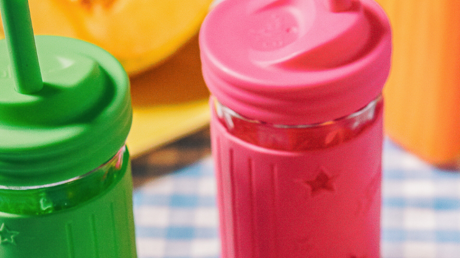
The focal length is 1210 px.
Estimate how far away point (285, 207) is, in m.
0.51
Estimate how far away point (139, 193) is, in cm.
63.4
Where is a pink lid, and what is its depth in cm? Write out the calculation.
Pixel: (296, 51)
Endpoints: (200, 55), (390, 46)
Span in pixels = √((390 - 200)² + (55 - 46)²) = 190 px
Real span ≈ 7.6 cm
Depth = focal length · real span / span in pixels = 1210 · 7.6 / 190 = 48.4 cm
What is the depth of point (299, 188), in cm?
50.3
